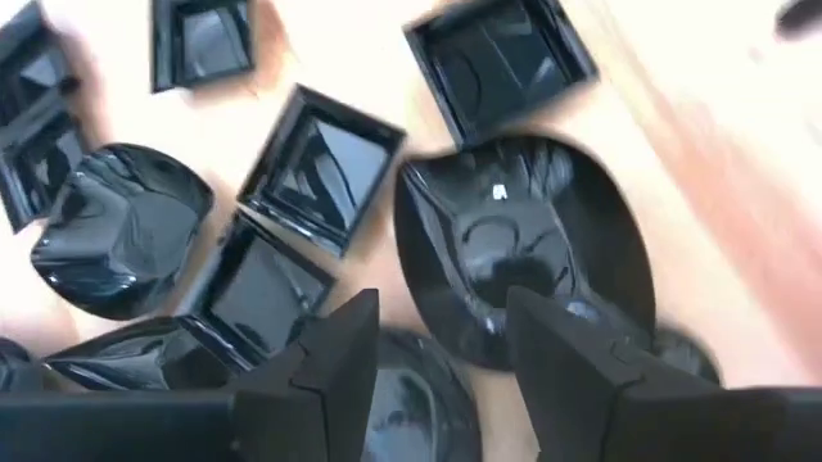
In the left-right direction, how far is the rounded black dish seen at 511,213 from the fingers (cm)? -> 2.9 centimetres to the right.
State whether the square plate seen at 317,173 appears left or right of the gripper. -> Looks like left.
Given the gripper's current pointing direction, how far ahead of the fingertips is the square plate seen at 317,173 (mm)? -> About 96 millimetres along the axis.
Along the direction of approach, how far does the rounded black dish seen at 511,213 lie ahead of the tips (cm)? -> 5.6 centimetres from the fingertips.
